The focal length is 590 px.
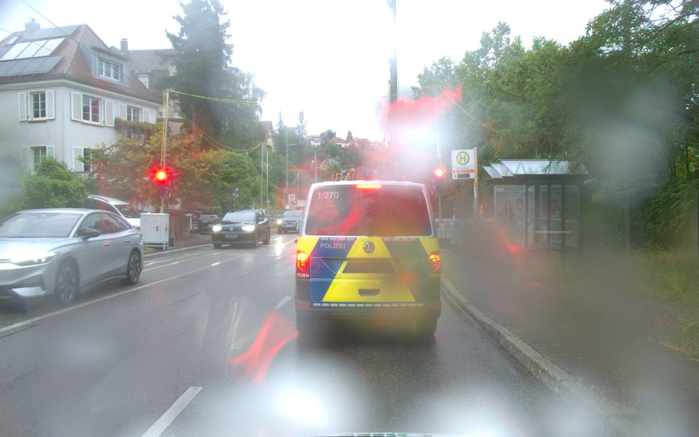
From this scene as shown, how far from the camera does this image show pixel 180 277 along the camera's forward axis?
13.7m

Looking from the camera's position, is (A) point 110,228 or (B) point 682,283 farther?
(A) point 110,228

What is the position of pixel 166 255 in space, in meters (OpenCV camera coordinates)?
(-6.76, 1.37, 21.10)

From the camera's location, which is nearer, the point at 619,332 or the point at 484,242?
the point at 619,332

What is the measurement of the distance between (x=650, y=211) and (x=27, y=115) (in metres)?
32.9

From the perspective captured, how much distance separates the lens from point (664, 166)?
802 inches

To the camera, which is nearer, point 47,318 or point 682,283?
point 47,318

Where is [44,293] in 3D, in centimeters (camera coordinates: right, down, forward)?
(-479, 116, 908)

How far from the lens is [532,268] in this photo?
13.2 m

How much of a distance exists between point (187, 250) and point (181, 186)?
5725 mm

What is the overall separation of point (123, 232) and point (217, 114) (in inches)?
1366

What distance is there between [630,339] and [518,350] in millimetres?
1261

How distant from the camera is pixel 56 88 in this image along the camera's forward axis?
1320 inches

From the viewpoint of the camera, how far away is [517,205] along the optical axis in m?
19.1

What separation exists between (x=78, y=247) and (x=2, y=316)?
64.0 inches

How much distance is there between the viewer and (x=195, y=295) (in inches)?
442

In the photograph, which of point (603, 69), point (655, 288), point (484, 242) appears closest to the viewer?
point (655, 288)

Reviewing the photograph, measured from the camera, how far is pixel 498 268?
1516 centimetres

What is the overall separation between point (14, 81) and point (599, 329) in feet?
120

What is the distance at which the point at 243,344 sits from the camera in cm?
718

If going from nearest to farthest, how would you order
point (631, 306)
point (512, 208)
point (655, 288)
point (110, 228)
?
point (631, 306) < point (655, 288) < point (110, 228) < point (512, 208)

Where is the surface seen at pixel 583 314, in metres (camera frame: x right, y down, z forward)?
(3.34, 1.39, 8.62)

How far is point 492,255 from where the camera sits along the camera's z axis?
62.6 ft
